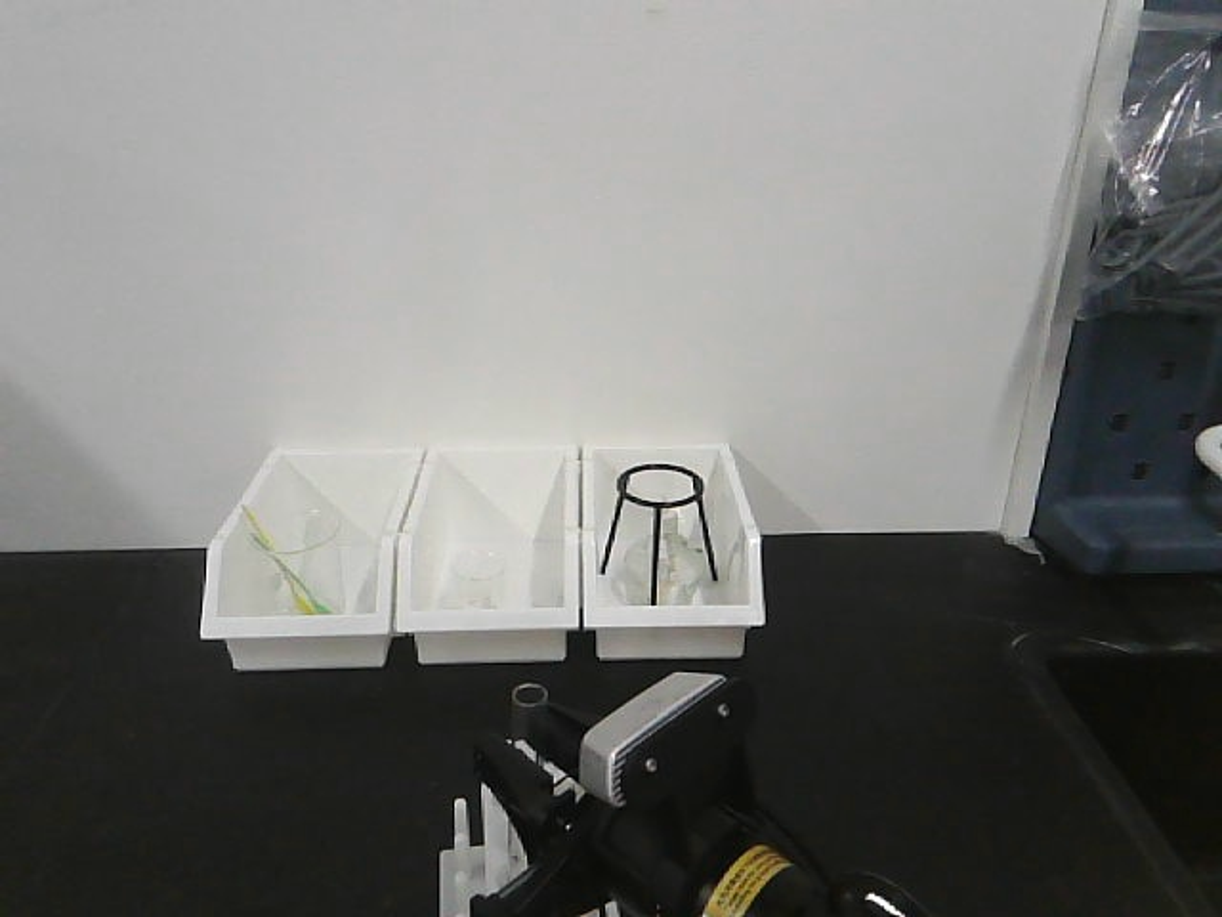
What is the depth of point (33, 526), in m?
0.989
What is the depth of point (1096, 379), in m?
0.939
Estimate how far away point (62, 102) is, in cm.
82.3
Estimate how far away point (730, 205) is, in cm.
88.3
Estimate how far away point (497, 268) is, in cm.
90.0
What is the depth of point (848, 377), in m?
0.957
